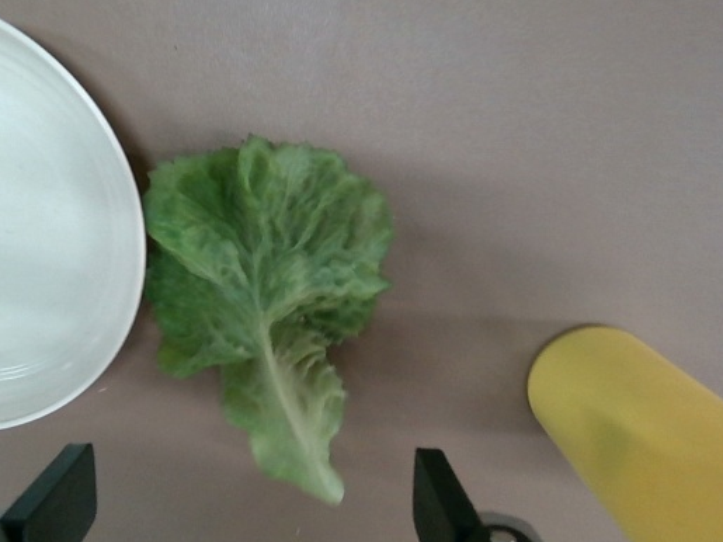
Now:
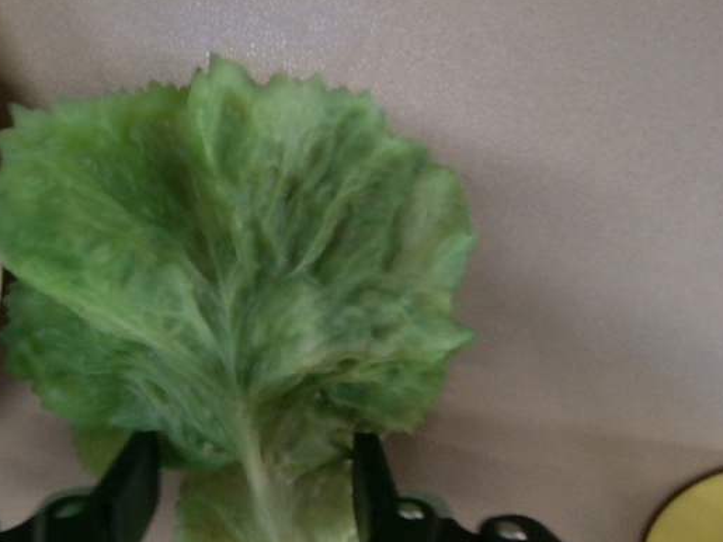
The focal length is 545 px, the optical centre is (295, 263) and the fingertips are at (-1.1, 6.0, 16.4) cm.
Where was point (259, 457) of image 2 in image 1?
[272, 352]
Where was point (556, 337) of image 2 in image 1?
[458, 264]
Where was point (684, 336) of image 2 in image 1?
[533, 258]
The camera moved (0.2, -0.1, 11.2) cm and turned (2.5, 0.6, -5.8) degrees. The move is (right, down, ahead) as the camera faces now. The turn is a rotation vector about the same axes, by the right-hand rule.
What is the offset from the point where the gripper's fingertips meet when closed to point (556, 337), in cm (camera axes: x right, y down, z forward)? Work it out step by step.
In image 1: (458, 264)
Lens distortion: small
Without the rotation = (458, 264) rotated by (-2.5, -0.6, 5.8) degrees = (450, 304)
Shift in x = 450 - 556 = -106 px
Pixels from centre = 450 - 295 = 155 px
Depth = (focal length * move right - pixels from centre * move ahead) / shift = (545 * 0.2 - 155 * 11.2) / (-106) = (109 - 1736) / (-106) = -1627 / (-106) = 15.3 cm
Right of the camera = (x - centre x) * depth / focal length = (556 - 295) * 15.3 / 545 = 7.3 cm
Down from the camera = (y - centre y) * depth / focal length = (337 - 263) * 15.3 / 545 = 2.1 cm
From the fingertips = (right, down, depth) - fingertips = (7.3, 2.1, 15.3) - (-1.1, 6.0, 16.4) = (8.4, -3.9, -1.1) cm
If I closed now, would that point be between the fingertips? no
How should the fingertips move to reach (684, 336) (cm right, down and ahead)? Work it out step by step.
In image 1: (533, 258)
Lens distortion: small
Without the rotation = (533, 258) rotated by (-2.5, -0.6, 5.8) degrees = (525, 305)
Shift in x = 525 - 684 = -159 px
Pixels from centre = 525 - 295 = 230 px
Depth = (focal length * move right - pixels from centre * move ahead) / shift = (545 * 0.2 - 230 * 11.2) / (-159) = (109 - 2576) / (-159) = -2467 / (-159) = 15.5 cm
Right of the camera = (x - centre x) * depth / focal length = (684 - 295) * 15.5 / 545 = 11.1 cm
Down from the camera = (y - centre y) * depth / focal length = (336 - 263) * 15.5 / 545 = 2.1 cm
From the fingertips = (right, down, depth) - fingertips = (11.1, 2.1, 15.5) - (-1.1, 6.0, 16.4) = (12.2, -3.9, -0.9) cm
If I closed now, would that point be between the fingertips? no
